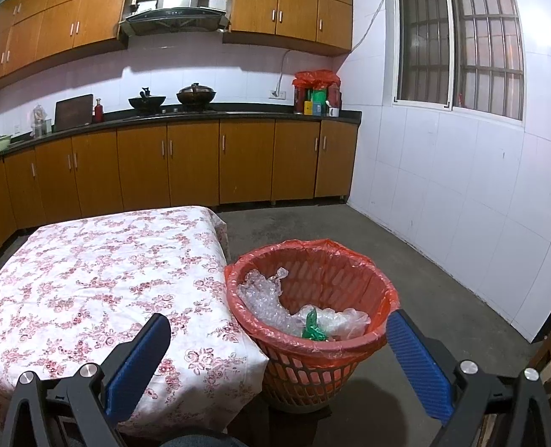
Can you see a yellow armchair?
No
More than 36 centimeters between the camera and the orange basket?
Yes
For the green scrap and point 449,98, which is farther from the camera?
Point 449,98
